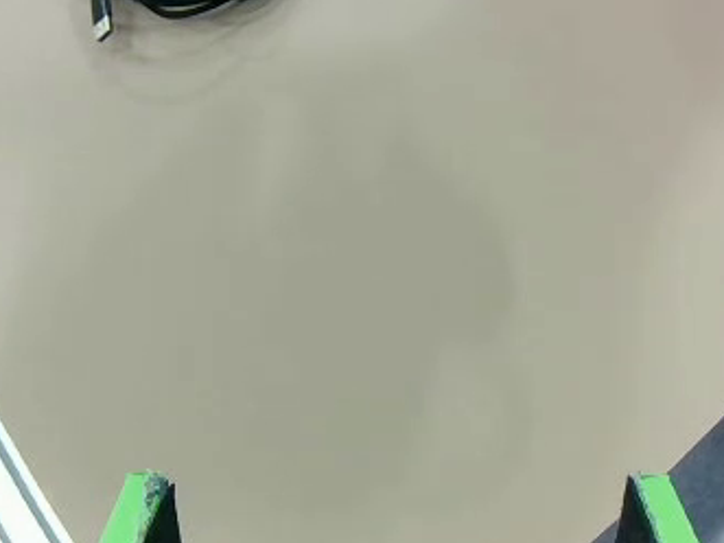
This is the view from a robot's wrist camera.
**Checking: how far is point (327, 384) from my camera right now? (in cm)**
~36.8 centimetres.

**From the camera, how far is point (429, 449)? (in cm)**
~35.6 centimetres.

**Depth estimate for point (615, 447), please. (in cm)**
~35.6 centimetres.

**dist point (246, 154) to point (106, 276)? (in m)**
~0.099 metres.

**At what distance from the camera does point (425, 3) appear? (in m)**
~0.461 metres.

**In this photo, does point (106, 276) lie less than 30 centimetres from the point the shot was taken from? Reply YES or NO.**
NO.

